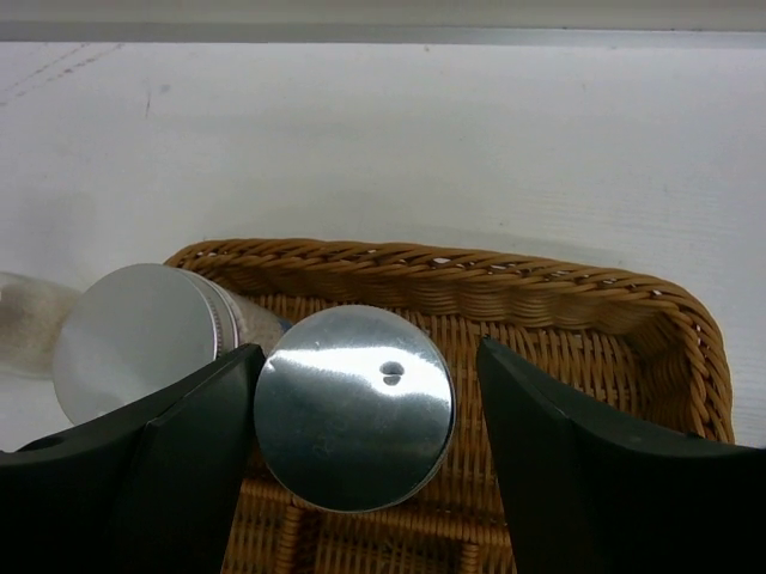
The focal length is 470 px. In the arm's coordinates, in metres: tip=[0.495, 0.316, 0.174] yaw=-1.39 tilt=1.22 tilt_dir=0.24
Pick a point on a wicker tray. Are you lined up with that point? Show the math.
Wicker tray: pixel (626, 337)
Spot straight below the gripper: (369, 351)
Offset right in the picture ≈ 0.120 m
Offset up in the picture ≈ 0.029 m
Picture right, in the arm's axes = (cos(yaw), sin(yaw)) = (cos(-1.39), sin(-1.39)) = (0.180, -0.984)
Picture up, in the arm's axes = (-sin(yaw), cos(yaw)) = (0.984, 0.180)
Move = offset right · picture right + offset up · picture up = 0.120 · (0.180, -0.984) + 0.029 · (0.984, 0.180) = (0.050, -0.113) m
Target = tip + move = (0.495, 0.316) + (0.050, -0.113) = (0.545, 0.203) m
Distance to move = √(0.050² + (-0.113)²) = 0.124 m
Lined up (within 0.02 m)? 0.124 ≥ 0.02, so no
